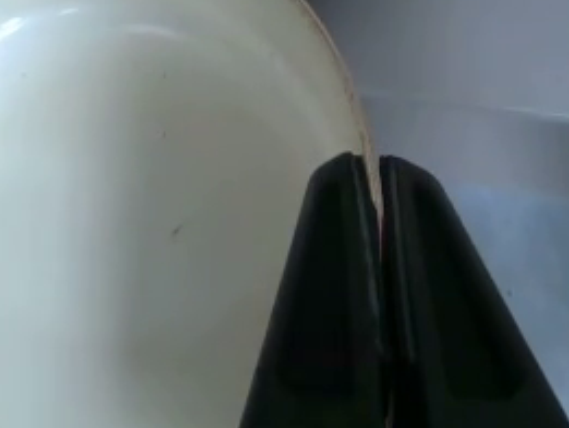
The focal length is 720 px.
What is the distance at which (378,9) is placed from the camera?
1.872 feet

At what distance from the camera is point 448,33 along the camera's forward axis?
0.551 m

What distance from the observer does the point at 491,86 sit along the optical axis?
536 millimetres

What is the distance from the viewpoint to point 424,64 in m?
0.555

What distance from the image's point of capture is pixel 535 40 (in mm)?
528

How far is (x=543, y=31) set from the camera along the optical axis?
527 millimetres
